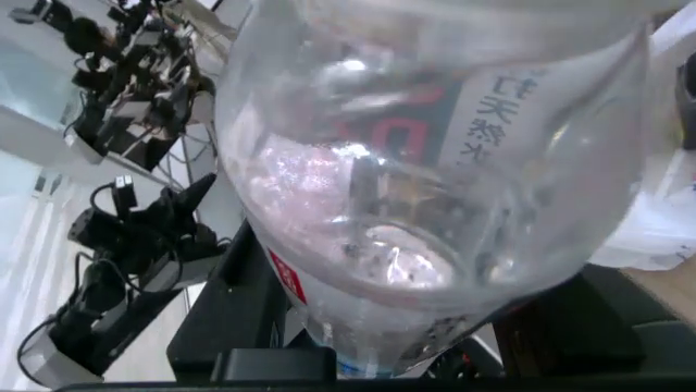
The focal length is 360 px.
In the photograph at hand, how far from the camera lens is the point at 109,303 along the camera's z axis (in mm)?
578

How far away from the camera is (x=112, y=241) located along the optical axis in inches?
21.57

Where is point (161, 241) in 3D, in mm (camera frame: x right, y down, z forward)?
(-310, 78, 592)

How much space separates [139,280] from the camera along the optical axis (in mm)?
599

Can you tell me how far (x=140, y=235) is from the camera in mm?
571

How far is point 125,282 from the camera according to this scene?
0.58 m

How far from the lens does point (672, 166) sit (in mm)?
405

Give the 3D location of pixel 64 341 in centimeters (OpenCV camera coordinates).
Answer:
(-47.0, 24.4, 58.7)

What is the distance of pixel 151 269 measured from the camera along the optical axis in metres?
0.60

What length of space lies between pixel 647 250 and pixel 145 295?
724 millimetres

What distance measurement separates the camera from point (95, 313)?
57.9 centimetres

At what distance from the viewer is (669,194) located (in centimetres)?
41.1

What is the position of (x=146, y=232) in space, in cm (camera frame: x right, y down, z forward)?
(-32.6, 6.1, 57.5)
